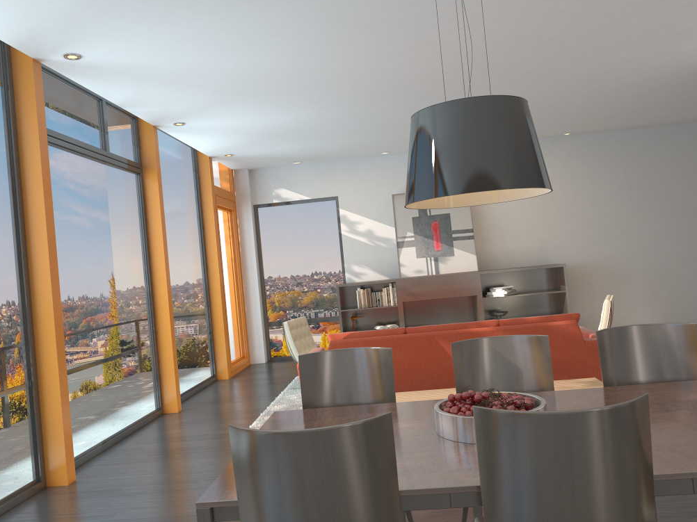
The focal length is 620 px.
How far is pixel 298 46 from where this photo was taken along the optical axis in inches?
189

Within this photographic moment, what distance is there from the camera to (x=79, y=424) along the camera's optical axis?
200 inches

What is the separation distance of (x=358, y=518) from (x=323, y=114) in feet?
19.0

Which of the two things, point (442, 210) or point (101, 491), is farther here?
point (442, 210)

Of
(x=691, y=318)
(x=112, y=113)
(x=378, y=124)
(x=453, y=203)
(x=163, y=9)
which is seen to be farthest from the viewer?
(x=691, y=318)

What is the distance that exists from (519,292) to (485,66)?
15.3 ft

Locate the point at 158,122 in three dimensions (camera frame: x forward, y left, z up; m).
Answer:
(6.65, 2.05, 1.50)

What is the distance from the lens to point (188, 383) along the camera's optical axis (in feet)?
25.1

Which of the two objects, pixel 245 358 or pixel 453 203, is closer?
pixel 453 203

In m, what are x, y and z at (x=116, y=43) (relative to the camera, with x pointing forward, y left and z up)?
(4.41, 1.66, 1.56)

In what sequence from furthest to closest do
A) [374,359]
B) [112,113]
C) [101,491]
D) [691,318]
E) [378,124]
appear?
[691,318], [378,124], [112,113], [101,491], [374,359]

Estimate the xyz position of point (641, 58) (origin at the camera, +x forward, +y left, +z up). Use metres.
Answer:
(5.96, -2.83, 1.96)

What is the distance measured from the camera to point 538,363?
305 centimetres

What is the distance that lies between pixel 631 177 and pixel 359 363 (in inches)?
313

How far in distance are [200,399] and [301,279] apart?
3.23 metres

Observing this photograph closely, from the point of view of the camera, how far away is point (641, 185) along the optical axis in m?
9.57

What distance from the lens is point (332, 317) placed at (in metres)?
10.0

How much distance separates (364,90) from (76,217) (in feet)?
9.70

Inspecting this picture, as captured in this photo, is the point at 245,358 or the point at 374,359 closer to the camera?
the point at 374,359

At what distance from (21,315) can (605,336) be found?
389 centimetres

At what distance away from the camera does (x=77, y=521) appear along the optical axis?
3.76 m

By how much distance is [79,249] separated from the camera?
17.5 ft

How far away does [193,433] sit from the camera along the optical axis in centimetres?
571
